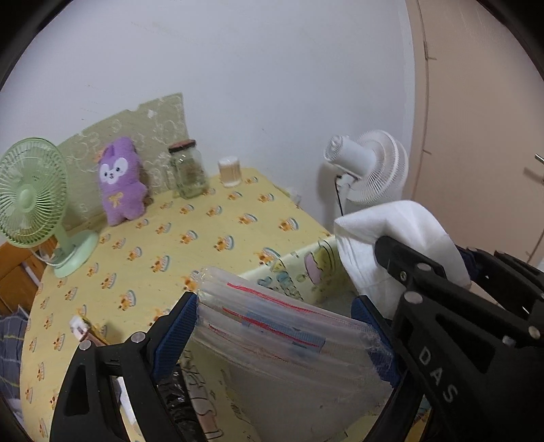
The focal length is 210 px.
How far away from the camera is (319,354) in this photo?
0.276ft

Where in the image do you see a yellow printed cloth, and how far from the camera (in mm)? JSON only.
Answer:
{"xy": [170, 238], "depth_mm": 370}

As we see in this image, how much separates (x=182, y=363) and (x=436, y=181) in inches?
45.78

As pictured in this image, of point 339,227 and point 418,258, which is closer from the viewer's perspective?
point 418,258

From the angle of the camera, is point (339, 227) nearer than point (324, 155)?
Yes

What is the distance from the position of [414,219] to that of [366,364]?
0.085 m

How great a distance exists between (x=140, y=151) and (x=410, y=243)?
2.056ft

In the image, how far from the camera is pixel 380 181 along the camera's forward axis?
0.564 m

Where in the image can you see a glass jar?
(189, 173)

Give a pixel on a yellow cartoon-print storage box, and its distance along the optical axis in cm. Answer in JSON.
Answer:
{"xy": [299, 272], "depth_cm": 17.7}

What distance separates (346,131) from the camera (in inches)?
28.14

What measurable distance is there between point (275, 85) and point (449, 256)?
65.1 centimetres

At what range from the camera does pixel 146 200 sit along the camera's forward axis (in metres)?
0.520

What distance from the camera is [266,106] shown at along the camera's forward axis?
1.803 feet

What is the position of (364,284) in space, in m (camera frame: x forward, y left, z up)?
(0.113, -0.053, -0.027)

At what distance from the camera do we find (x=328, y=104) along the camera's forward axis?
621 mm

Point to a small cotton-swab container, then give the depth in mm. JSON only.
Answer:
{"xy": [230, 172], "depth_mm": 505}

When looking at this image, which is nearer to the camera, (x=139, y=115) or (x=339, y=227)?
(x=339, y=227)

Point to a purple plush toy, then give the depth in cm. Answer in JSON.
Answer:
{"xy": [121, 182], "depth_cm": 39.7}

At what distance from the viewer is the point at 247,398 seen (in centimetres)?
14.9

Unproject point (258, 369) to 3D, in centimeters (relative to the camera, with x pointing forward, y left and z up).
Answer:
(9.3, 0.8, -6.8)

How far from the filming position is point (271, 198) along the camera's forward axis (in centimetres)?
45.4

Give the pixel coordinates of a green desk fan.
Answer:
[34,204]
